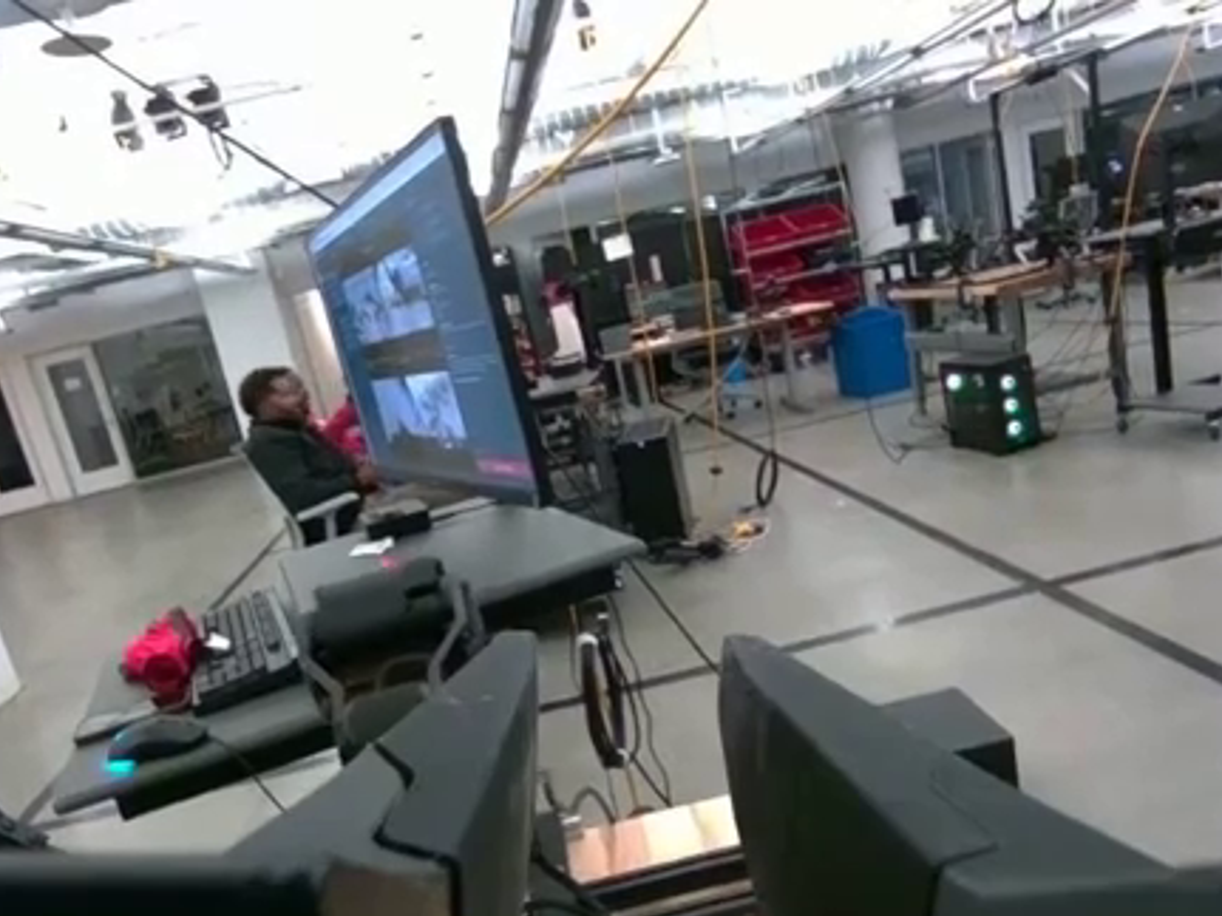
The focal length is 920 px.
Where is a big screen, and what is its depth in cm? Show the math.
Pixel: (415, 299)
Edges: (378, 172), (465, 493)
Apparent size = sqrt((465 - 378)^2 + (493 - 172)^2) = 333 px
Physical size ≈ 42.7 cm
Depth = focal length * physical size / apparent size = 920 * 42.7 / 333 = 118.0 cm
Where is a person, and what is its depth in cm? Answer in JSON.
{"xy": [307, 440], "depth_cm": 340.3}
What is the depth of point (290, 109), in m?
4.784
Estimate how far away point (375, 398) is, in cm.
151.4
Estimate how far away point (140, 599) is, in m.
4.633
